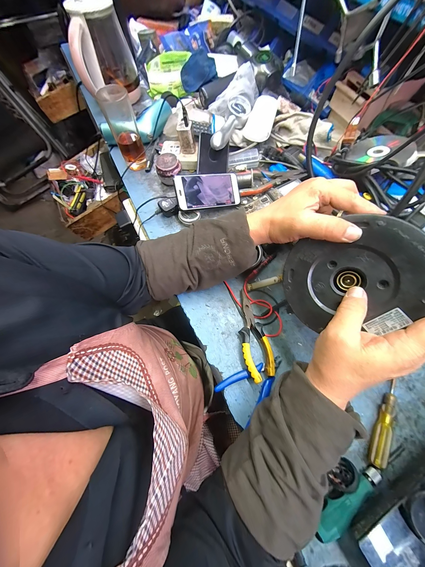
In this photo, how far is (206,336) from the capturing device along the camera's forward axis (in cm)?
35.9

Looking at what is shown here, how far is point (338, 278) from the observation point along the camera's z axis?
0.24 meters

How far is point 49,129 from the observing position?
4.331 ft

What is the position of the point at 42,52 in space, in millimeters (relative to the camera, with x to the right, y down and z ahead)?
(-825, -1121, 919)

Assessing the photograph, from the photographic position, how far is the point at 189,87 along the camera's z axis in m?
0.58

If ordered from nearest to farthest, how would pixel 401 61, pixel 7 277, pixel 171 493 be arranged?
1. pixel 7 277
2. pixel 171 493
3. pixel 401 61

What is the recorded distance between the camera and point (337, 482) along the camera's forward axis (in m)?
0.26

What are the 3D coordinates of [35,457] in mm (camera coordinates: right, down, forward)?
(-135, 133, 145)

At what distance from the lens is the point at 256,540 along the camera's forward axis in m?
0.20

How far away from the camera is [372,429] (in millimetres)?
298

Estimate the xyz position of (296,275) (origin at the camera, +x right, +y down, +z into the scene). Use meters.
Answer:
(0.115, -0.010, 0.260)

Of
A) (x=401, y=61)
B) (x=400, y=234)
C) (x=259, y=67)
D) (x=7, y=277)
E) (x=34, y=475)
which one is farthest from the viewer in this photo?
(x=259, y=67)

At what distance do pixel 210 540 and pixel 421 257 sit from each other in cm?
36.8

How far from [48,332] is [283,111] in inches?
28.68

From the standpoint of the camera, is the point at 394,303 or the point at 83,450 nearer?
the point at 83,450

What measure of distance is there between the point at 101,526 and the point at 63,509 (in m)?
0.03

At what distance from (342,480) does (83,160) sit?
1042 mm

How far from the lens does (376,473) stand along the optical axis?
0.27 meters

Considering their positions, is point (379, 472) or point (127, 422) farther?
point (379, 472)

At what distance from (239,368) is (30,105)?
1915mm

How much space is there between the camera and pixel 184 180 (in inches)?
16.69

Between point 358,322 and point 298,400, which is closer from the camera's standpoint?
point 358,322

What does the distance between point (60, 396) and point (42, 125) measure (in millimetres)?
1884
